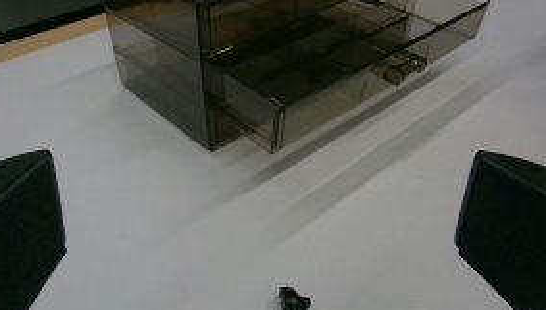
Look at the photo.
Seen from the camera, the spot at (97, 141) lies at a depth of 31 centimetres.
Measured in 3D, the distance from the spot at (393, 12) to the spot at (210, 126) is 20 centimetres.
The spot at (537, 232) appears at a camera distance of 8 centimetres.
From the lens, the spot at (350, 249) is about 24 centimetres away.
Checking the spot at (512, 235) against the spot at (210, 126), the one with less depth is the spot at (512, 235).
